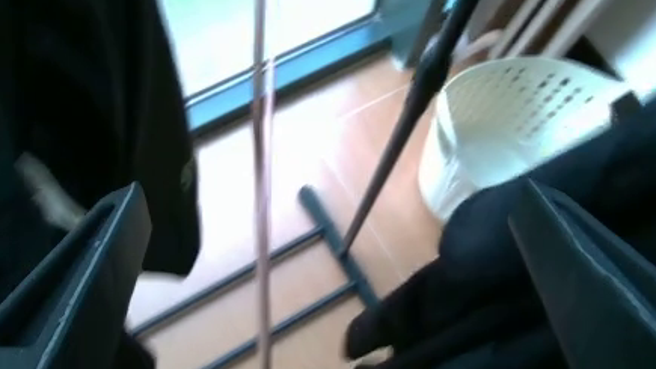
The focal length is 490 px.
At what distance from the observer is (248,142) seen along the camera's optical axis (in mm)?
1328

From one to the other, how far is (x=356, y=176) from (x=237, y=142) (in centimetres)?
33.4

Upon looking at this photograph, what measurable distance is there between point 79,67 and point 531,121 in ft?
3.44

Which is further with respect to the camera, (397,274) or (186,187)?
(397,274)

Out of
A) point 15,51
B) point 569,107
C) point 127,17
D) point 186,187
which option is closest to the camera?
point 15,51

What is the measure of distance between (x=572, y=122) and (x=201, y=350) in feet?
3.17

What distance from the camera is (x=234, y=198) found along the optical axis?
126.0 centimetres

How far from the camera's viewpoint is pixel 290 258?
1.21 m

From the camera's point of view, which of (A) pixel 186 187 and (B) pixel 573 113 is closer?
(A) pixel 186 187

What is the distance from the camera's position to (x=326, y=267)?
120.6 cm

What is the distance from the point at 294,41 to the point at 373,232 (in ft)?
1.93

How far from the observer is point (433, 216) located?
127.9 cm

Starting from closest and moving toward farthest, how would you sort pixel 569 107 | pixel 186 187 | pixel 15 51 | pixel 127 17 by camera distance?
pixel 15 51 → pixel 127 17 → pixel 186 187 → pixel 569 107

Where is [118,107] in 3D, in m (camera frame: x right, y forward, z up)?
(-0.140, 0.322, 0.051)

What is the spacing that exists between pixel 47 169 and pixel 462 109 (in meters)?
0.98

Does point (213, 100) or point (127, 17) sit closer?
point (127, 17)

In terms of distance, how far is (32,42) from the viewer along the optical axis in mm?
251

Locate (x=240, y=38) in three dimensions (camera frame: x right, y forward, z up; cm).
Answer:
(-23.4, 131.0, 38.6)

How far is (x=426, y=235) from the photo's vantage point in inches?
49.57

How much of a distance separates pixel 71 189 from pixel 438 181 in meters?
0.93

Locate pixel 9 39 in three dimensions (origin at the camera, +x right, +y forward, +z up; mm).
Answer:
(-155, 232, 70)

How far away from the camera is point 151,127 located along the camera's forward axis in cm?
39.0

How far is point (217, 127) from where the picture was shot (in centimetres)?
134.0
